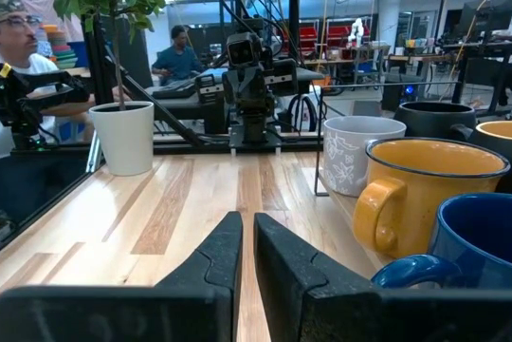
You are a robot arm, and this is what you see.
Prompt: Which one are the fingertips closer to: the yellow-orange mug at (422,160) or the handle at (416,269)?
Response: The handle.

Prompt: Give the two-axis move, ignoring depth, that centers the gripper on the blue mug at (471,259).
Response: Right: 138 mm; down: 55 mm.

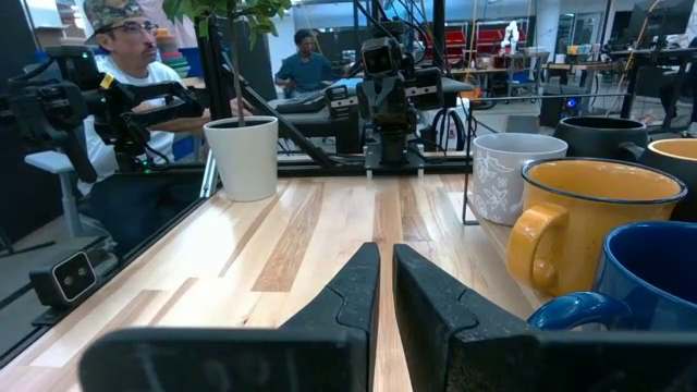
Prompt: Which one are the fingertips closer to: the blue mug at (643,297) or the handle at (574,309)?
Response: The handle.

